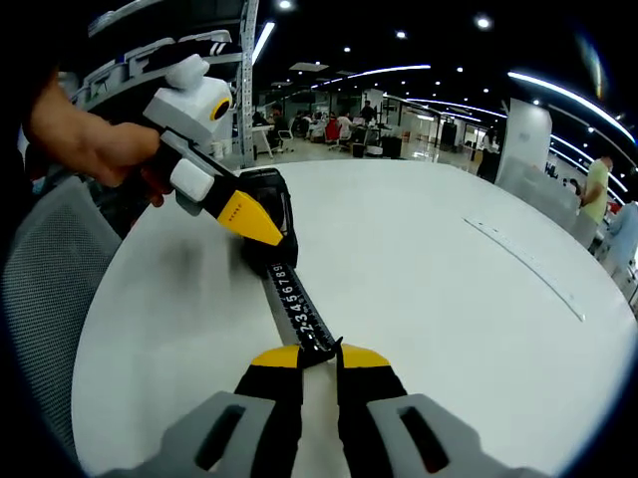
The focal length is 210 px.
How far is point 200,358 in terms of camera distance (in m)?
0.12

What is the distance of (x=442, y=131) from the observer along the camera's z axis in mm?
4675

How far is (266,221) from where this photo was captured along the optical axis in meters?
0.15

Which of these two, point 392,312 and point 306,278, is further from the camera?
point 306,278

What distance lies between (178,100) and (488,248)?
1.329 feet

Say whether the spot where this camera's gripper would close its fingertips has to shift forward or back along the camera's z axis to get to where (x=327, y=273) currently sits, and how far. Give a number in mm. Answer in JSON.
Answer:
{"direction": "forward", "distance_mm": 72}

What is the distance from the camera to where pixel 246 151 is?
905 millimetres

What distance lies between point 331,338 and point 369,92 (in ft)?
21.47

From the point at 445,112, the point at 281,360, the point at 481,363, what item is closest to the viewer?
the point at 281,360

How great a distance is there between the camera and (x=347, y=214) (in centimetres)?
30.1

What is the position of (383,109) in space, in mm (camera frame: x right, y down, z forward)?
(1682, -3791, 4774)

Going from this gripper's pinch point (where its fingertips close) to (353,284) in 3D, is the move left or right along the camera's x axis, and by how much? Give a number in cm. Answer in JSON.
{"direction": "right", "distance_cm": 2.4}

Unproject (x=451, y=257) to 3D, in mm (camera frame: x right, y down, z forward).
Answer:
(156, 14, 221)

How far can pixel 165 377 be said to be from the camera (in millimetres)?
95

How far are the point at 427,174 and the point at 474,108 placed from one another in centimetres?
661.6

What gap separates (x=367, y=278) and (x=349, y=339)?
0.07 m

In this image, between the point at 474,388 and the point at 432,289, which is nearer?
the point at 474,388

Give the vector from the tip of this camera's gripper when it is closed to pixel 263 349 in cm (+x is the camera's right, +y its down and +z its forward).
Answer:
(-4.5, 1.0, 0.4)

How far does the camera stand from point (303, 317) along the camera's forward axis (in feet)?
0.45

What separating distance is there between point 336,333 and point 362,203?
0.24m

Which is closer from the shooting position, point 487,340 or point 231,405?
point 231,405

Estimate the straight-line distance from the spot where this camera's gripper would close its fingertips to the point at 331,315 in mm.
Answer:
33

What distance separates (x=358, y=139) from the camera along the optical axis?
13.715ft

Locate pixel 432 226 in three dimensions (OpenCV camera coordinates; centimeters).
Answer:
(16.3, -2.9, 28.3)

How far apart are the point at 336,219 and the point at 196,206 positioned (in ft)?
0.61

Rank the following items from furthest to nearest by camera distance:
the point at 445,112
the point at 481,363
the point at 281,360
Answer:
the point at 445,112
the point at 481,363
the point at 281,360

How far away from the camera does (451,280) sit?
0.622ft
